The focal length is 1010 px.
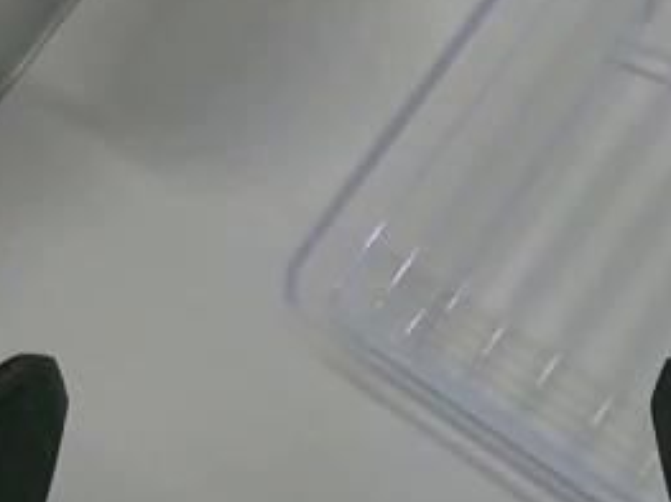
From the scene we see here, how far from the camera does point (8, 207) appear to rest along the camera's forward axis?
0.68 meters

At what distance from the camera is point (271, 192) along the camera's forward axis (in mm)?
591

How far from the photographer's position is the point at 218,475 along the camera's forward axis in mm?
529

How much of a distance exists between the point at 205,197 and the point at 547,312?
22.8 cm

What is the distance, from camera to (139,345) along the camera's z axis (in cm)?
58.6

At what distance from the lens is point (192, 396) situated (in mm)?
556

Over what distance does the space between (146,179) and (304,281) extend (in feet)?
0.48

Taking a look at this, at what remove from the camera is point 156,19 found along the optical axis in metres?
0.70

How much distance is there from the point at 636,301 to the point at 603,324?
0.75 inches

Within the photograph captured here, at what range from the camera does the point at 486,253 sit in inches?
20.31

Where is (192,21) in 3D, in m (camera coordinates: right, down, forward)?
(-0.096, -0.156, 0.682)

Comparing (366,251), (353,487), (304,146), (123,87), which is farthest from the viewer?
(123,87)

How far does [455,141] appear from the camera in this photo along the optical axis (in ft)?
1.81

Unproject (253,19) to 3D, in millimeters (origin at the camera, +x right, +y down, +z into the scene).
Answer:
(-53, -152, 658)

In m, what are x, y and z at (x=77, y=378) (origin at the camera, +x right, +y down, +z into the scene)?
(-0.151, 0.075, 0.596)

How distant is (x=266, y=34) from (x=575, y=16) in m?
0.20

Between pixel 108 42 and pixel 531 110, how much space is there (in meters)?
0.32

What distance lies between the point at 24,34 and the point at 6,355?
35.2 centimetres

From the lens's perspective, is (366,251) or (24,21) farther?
(24,21)

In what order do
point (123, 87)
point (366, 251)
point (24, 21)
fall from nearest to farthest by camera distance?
point (366, 251) < point (123, 87) < point (24, 21)

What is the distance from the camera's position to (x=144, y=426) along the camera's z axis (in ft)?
1.84

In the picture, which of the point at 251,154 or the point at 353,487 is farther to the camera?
the point at 251,154

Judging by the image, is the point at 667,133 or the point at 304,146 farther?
the point at 304,146
